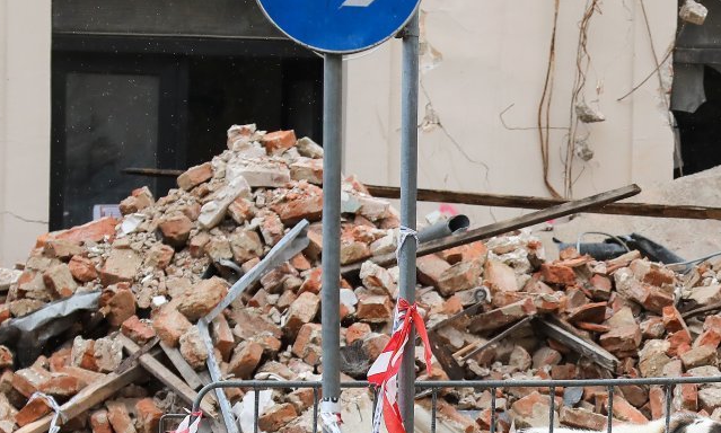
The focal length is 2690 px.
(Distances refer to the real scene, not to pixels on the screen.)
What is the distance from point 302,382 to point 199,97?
12.9 m

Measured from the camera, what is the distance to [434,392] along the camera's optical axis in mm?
11748

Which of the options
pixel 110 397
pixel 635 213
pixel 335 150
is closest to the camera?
pixel 335 150

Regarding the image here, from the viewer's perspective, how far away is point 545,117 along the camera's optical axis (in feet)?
77.2

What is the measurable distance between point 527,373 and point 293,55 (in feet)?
25.6

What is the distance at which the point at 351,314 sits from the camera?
16979mm

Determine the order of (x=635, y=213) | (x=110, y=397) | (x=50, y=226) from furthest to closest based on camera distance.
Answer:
(x=50, y=226), (x=635, y=213), (x=110, y=397)

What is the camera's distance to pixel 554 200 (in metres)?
20.0

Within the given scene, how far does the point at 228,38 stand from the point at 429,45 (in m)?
1.92

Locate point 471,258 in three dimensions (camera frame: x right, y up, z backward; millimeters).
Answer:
(752, -288, -18345)

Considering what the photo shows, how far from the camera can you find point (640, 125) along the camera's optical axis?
23.7 metres

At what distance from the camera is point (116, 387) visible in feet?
53.2

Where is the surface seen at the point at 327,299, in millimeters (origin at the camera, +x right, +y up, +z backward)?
(-111, -282, -9160)

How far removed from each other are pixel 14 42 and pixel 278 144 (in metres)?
3.42

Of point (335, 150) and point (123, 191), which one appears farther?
point (123, 191)

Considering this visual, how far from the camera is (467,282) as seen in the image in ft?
58.1

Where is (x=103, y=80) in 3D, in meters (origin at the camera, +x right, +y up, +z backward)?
(-2.28, 1.21, -23.86)

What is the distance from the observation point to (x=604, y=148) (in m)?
23.6

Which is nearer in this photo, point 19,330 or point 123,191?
point 19,330

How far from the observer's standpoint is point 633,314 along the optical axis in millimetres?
18347

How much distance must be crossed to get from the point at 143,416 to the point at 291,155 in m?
4.48

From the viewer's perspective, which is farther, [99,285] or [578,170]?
[578,170]

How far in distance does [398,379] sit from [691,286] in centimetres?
979
